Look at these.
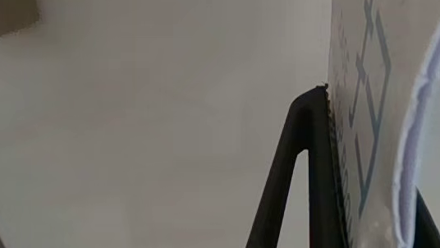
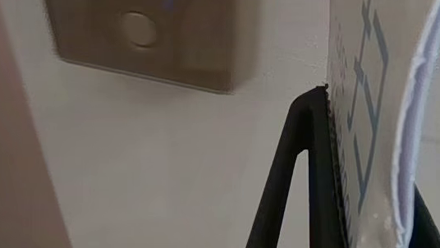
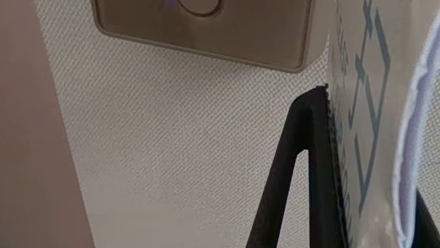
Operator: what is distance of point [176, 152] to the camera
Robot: about 24.0 centimeters
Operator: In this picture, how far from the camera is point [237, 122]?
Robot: about 21.7 centimeters
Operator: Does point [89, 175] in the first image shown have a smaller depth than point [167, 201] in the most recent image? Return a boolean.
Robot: false
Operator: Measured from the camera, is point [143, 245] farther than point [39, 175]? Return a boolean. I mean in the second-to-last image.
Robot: false
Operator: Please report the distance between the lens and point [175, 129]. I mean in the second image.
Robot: about 25.2 centimeters
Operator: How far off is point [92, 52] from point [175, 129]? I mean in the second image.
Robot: about 5.8 centimeters
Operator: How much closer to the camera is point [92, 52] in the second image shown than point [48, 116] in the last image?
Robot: 24.9 centimeters
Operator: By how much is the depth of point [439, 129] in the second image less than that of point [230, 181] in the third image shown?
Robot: 3.7 centimeters
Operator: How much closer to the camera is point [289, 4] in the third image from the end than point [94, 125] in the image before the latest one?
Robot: 9.0 centimeters
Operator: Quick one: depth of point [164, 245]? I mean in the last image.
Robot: about 28.9 centimeters
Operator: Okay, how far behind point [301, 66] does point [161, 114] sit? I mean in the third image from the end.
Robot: about 5.9 centimeters
